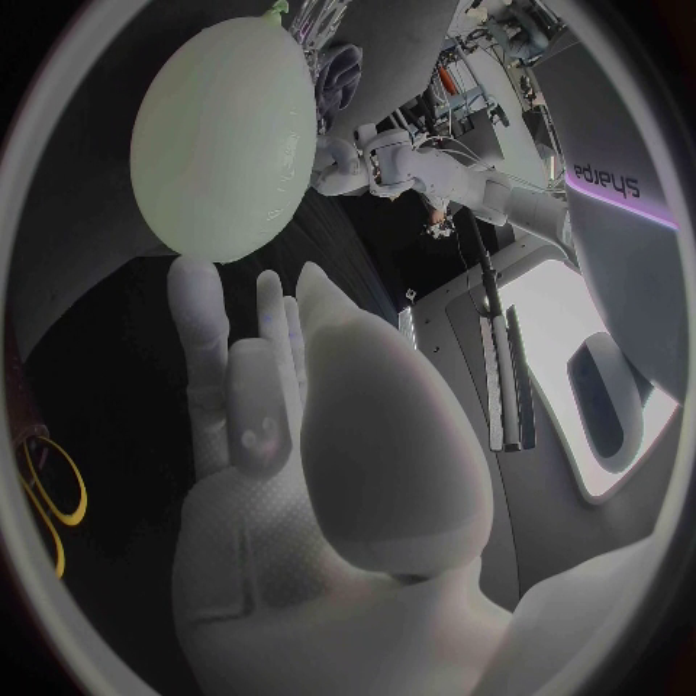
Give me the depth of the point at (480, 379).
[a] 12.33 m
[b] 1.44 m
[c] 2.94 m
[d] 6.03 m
b
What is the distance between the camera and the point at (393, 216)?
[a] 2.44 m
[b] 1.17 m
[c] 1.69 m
a
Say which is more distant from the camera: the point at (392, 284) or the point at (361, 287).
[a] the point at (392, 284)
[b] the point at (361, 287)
a
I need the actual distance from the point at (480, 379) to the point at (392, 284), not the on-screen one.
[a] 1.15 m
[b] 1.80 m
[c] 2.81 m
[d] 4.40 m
b
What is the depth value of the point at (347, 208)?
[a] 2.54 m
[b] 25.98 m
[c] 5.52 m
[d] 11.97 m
a
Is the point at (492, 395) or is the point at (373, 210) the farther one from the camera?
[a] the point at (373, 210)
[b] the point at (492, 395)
a
